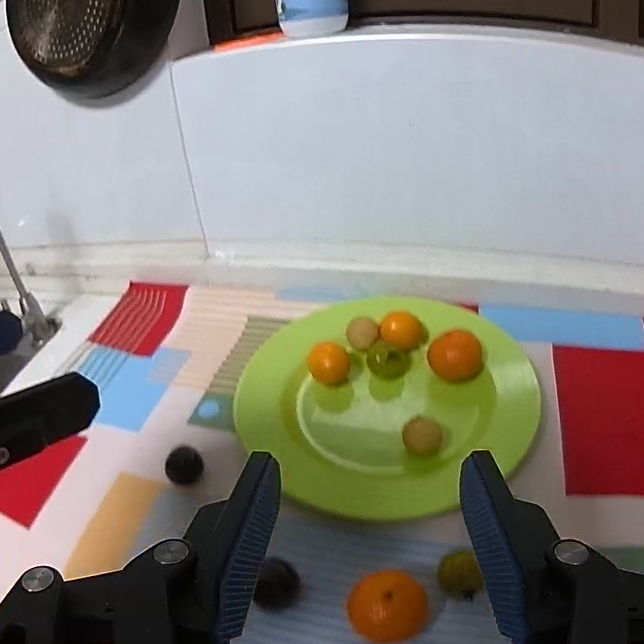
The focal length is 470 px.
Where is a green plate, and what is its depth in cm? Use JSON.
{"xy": [272, 413], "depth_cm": 32.3}
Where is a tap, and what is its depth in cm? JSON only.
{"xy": [1, 238], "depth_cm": 38.4}
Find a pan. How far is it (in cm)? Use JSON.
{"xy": [96, 2], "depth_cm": 26.4}
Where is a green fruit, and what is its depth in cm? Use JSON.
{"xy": [458, 573], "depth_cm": 21.6}
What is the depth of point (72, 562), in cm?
23.6
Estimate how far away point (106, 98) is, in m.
0.364
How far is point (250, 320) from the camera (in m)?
0.429
